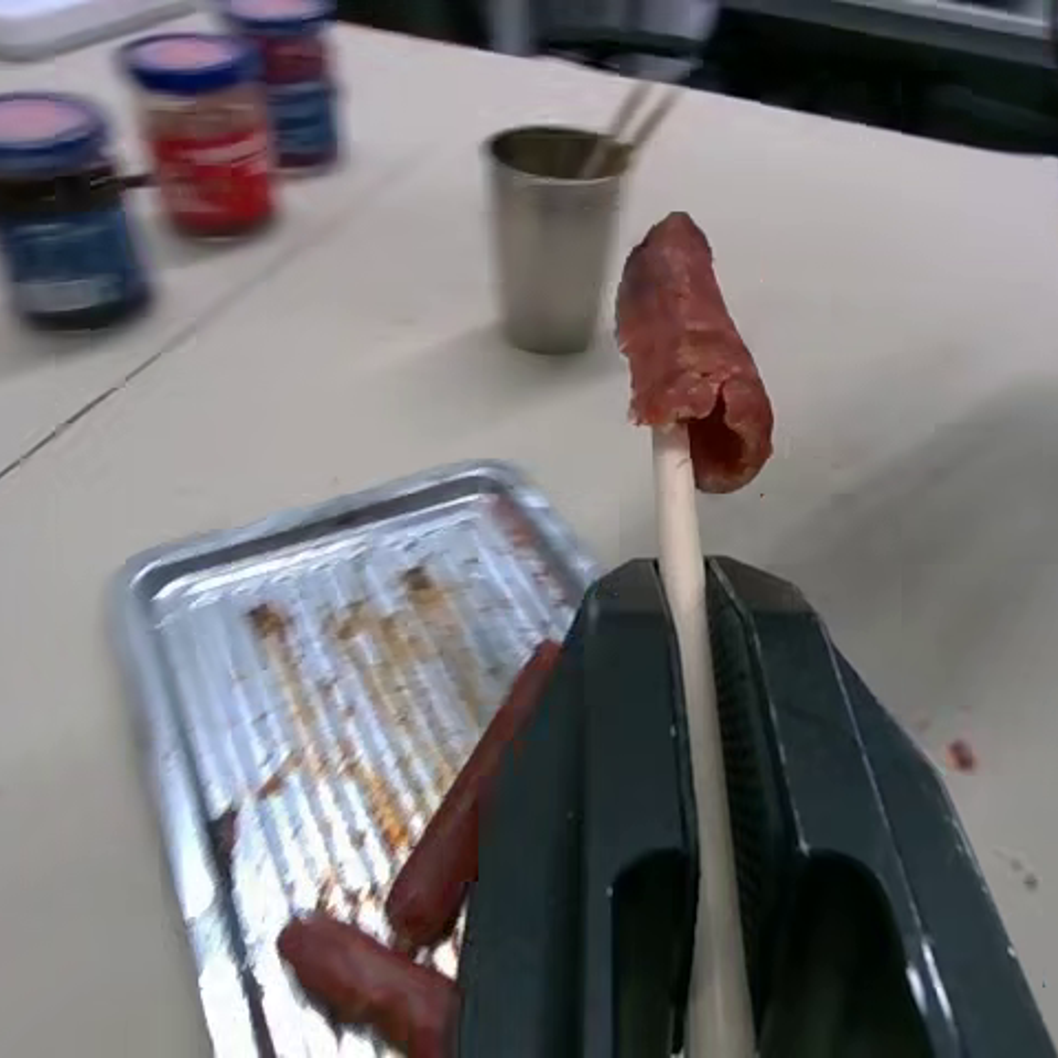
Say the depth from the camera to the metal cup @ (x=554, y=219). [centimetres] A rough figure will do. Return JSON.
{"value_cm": 36}
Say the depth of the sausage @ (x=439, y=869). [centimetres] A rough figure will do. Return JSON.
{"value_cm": 20}
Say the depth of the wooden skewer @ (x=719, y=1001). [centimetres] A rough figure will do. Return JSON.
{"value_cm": 6}
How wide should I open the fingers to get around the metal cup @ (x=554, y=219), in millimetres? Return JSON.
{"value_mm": 50}
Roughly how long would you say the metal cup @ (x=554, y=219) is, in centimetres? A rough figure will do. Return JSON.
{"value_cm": 10}
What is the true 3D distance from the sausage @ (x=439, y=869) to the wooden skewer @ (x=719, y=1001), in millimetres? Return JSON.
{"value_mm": 150}
